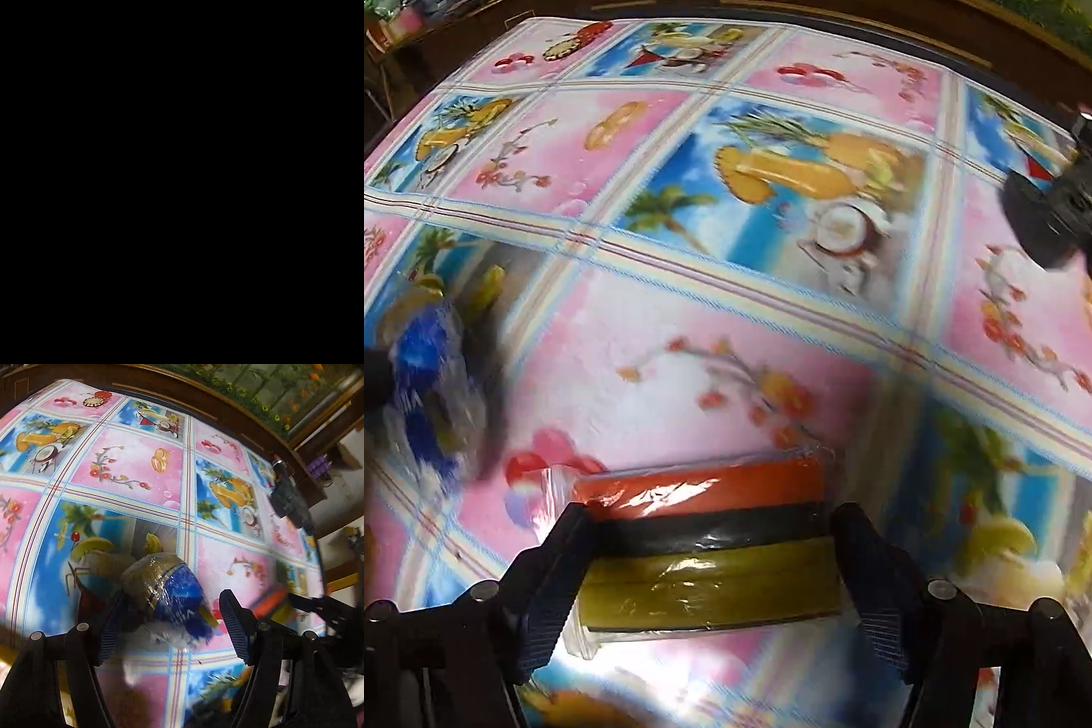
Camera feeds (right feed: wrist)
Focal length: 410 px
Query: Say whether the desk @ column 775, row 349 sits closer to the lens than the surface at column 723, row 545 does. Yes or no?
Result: no
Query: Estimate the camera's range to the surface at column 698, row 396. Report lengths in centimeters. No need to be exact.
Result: 13 cm from the camera.
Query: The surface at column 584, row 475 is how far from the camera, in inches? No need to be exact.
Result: The surface at column 584, row 475 sits about 5 in away.
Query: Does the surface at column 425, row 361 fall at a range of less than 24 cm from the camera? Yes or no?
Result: yes
